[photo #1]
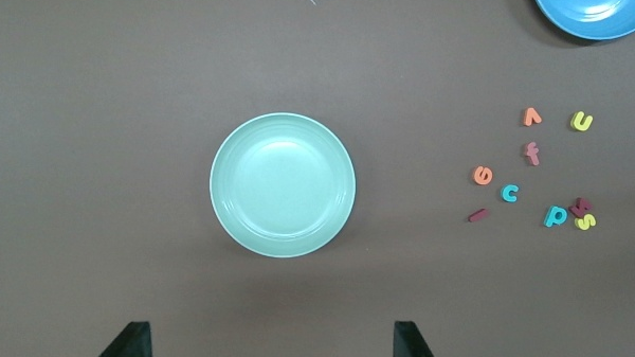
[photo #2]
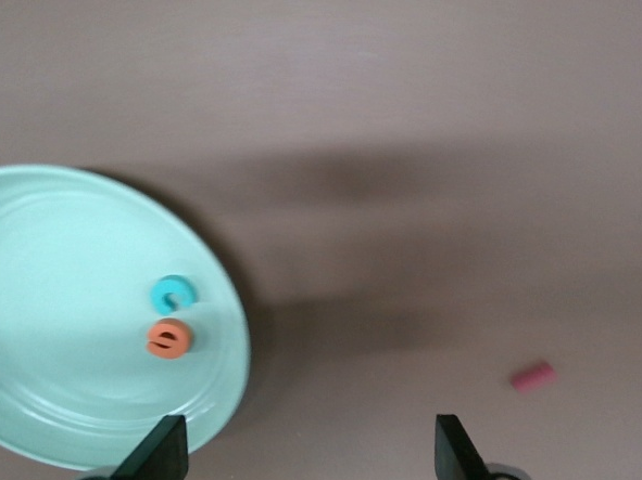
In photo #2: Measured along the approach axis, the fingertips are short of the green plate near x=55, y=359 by 9.7 cm.
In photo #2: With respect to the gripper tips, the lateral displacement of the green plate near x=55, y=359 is 16.8 cm left.
